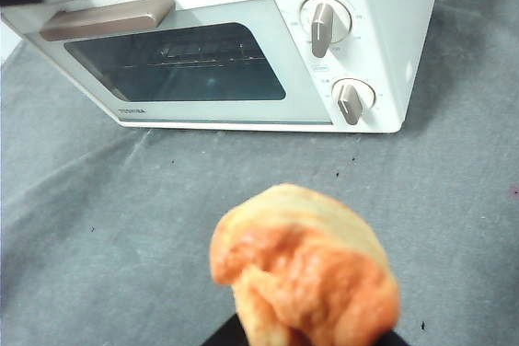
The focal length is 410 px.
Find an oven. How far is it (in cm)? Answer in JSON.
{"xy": [368, 65], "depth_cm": 31.1}
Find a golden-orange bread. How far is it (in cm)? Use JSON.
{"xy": [304, 272], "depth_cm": 8.0}
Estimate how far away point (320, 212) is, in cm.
9.4
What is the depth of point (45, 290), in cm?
46.8
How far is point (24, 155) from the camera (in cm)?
62.0
